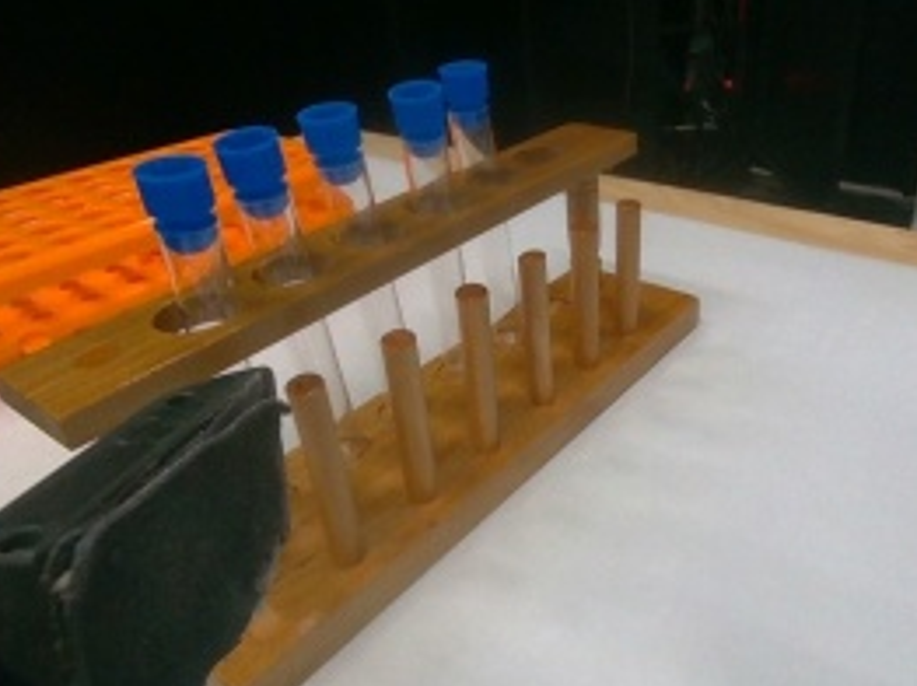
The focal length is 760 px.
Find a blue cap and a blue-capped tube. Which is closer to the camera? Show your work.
Blue cap: pixel (467, 75), depth ~ 25.4 cm
Blue-capped tube: pixel (173, 180), depth ~ 17.2 cm
Depths: 17.2 < 25.4
Closer: blue-capped tube
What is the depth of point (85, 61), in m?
1.096
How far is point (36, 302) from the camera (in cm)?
34.5
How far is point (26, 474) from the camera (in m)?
0.280
